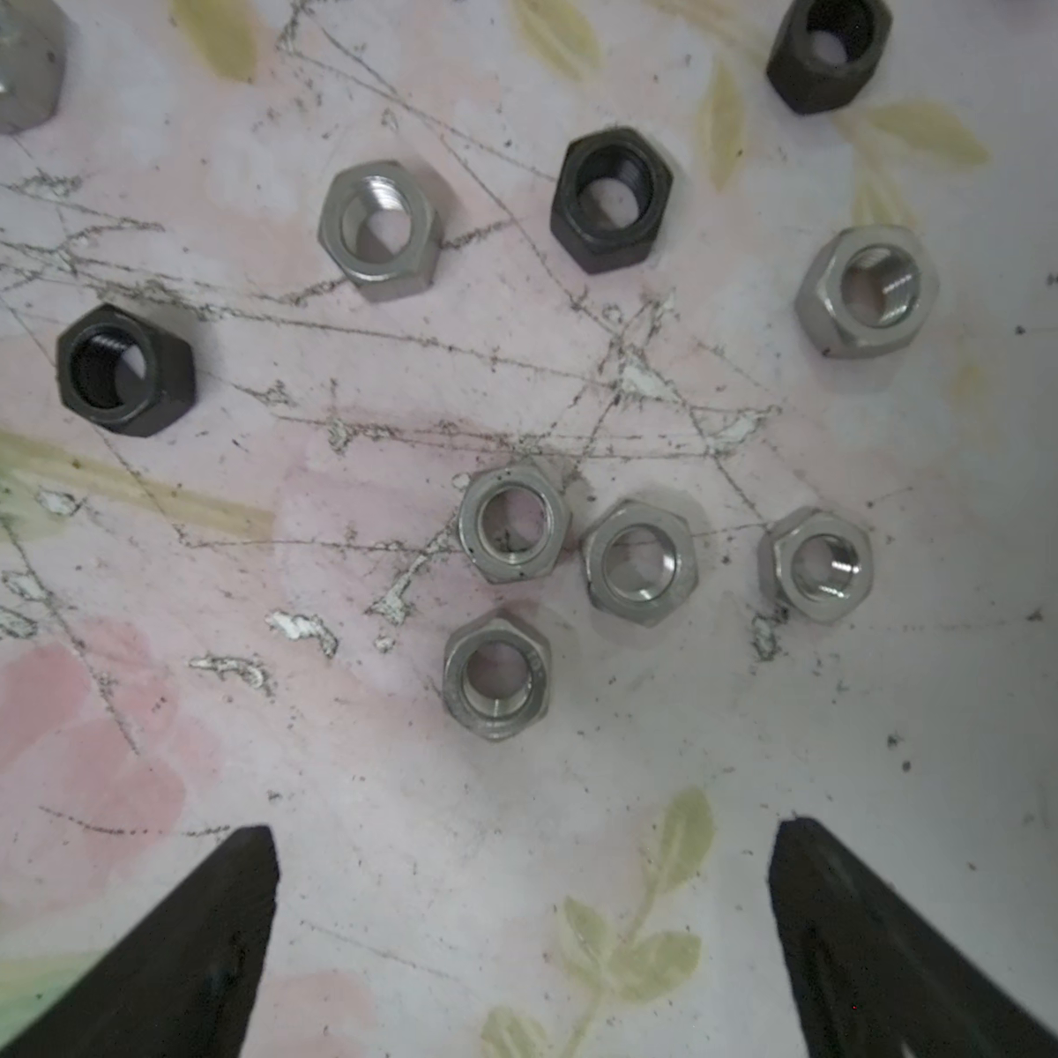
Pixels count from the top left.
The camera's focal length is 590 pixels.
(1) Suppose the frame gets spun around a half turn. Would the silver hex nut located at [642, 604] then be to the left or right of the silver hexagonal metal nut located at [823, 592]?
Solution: right
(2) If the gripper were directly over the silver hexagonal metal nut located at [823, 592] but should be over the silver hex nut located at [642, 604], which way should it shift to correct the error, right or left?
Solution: left
